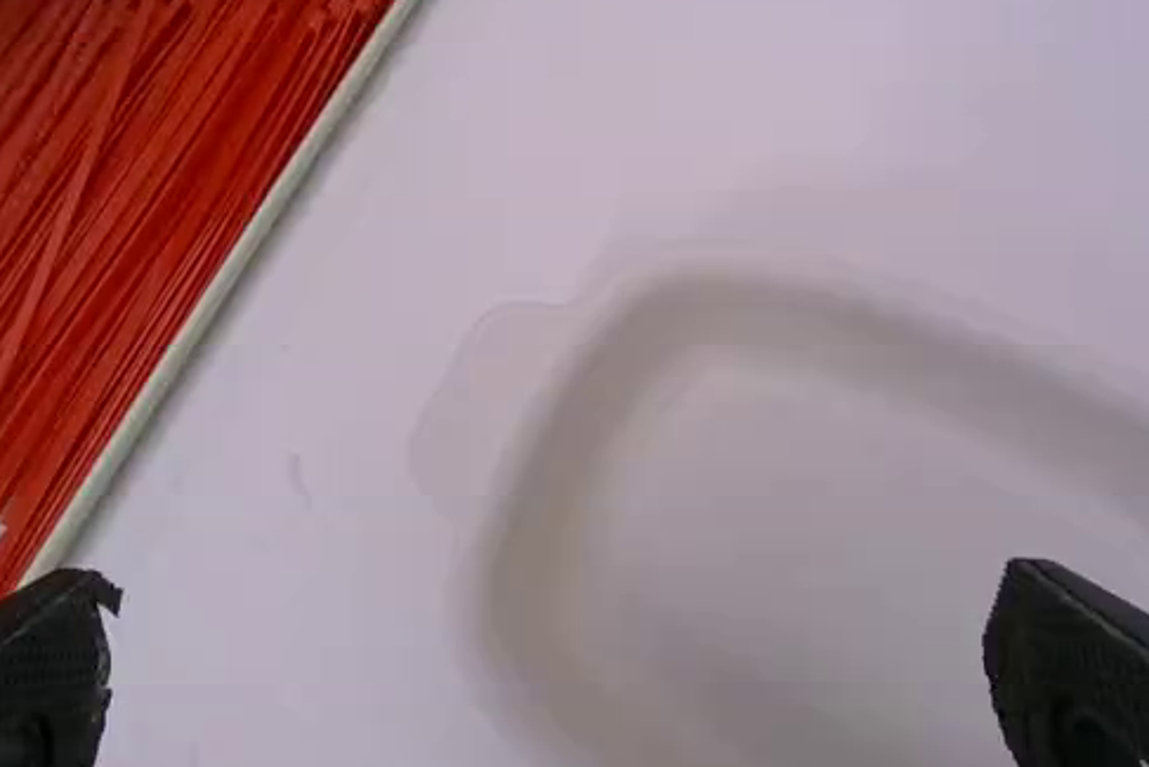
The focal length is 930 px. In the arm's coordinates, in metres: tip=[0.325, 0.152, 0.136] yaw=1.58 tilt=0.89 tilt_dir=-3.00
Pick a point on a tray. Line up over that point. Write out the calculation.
Tray: pixel (362, 69)
Where the gripper would land: (665, 665)
Error right in the picture ~ -0.095 m
Error up in the picture ~ 0.198 m
Picture right, in the arm's axes = (cos(yaw), sin(yaw)) = (cos(1.58), sin(1.58)) = (-0.009, 1.000)
Picture up, in the arm's axes = (-sin(yaw), cos(yaw)) = (-1.000, -0.009)
Move = error right * picture right + error up * picture up = -0.095 * (-0.009, 1.000) + 0.198 * (-1.000, -0.009) = (-0.197, -0.097) m
Target = tip + move = (0.325, 0.152) + (-0.197, -0.097) = (0.128, 0.055) m
Distance to move = sqrt((-0.197)**2 + (-0.097)**2) = 0.220 m
Lined up to begin with (within 0.02 m)? 0.220 >= 0.02, so no
